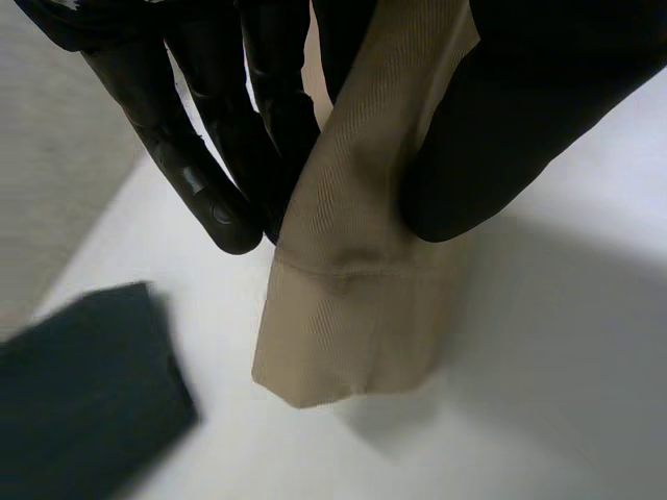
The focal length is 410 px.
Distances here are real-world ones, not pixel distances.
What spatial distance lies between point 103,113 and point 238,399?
1.735 ft

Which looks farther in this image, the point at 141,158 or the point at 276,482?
the point at 141,158

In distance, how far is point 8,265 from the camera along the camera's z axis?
0.557 metres

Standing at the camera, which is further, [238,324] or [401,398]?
[238,324]

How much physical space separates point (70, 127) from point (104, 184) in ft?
0.282

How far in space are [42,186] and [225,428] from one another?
0.525 meters

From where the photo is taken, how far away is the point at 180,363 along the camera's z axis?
0.244 m

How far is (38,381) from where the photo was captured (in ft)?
0.792

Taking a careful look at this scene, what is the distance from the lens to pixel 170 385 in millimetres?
230

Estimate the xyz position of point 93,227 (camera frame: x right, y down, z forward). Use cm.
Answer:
(-35.5, -3.8, 59.8)

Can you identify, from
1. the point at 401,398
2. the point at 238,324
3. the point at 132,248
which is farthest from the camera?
the point at 132,248

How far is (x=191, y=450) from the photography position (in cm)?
20.3

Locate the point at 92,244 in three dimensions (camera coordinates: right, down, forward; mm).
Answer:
(-341, -13, 571)

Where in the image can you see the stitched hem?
[349,334]

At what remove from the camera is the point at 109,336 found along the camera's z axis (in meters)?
0.262

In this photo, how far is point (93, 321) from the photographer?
0.273 m

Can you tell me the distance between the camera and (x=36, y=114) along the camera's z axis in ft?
1.726

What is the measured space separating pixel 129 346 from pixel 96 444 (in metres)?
0.061
